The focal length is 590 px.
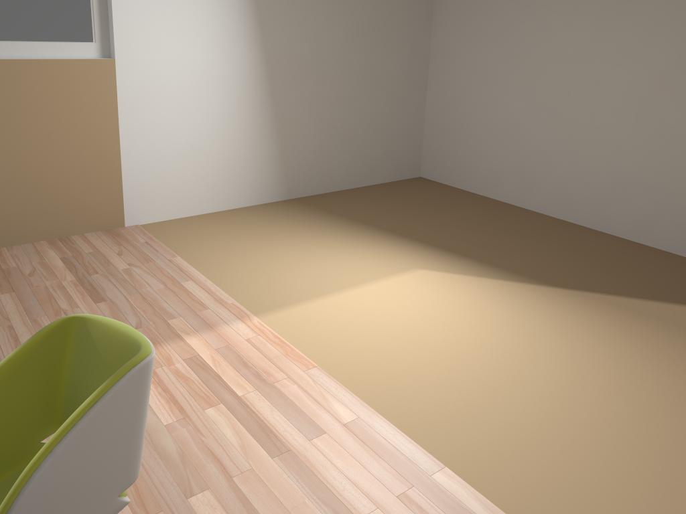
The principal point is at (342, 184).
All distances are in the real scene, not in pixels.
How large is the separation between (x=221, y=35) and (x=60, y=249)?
205 centimetres

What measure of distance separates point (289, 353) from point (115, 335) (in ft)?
5.02

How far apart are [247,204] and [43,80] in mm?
1959

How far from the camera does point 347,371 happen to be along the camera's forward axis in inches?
111

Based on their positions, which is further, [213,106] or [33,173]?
[213,106]

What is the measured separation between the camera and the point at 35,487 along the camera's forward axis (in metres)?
1.22

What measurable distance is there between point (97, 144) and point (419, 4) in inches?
136

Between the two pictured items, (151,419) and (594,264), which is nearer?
(151,419)

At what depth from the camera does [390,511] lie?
2.02 meters

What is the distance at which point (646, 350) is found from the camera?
313cm

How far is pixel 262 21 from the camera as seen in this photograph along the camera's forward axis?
4990 millimetres

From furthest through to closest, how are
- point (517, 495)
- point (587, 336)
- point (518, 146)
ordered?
point (518, 146)
point (587, 336)
point (517, 495)

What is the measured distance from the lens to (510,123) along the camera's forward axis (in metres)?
5.60

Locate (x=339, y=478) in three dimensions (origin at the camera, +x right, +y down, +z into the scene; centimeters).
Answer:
(-1, 108, 216)

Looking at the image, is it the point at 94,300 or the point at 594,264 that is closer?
the point at 94,300

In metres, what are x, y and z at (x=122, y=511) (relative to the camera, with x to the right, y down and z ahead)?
(-0.74, 1.10, 1.97)

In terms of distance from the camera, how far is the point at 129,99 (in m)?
4.46

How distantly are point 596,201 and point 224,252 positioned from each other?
3.13 metres

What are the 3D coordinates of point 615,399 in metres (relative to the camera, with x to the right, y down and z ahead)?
(1.25, 0.98, 2.70)

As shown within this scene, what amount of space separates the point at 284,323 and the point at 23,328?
4.48 feet

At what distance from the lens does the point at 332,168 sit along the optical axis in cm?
584

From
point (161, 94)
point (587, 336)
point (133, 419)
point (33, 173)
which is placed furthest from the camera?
point (161, 94)

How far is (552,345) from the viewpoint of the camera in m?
3.14
